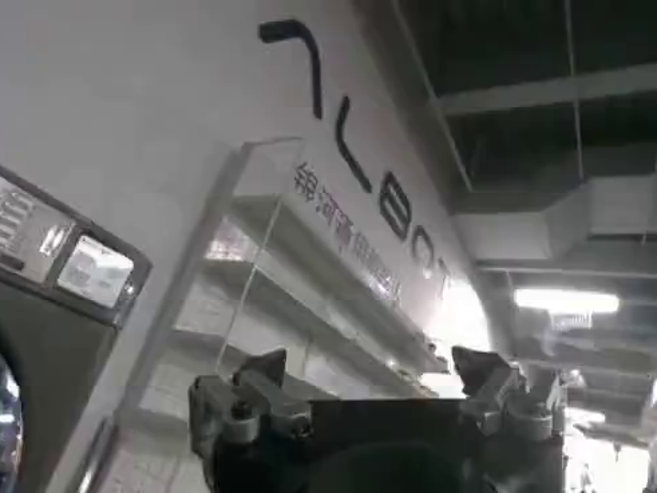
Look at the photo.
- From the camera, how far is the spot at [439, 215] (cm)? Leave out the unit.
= 463.4
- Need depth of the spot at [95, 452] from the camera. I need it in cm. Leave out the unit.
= 170.1
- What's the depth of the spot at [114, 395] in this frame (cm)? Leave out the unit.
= 177.2
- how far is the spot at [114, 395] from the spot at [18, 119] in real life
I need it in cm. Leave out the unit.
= 104.7
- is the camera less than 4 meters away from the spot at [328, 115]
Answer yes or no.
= yes
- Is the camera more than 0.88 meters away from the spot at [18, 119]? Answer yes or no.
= yes
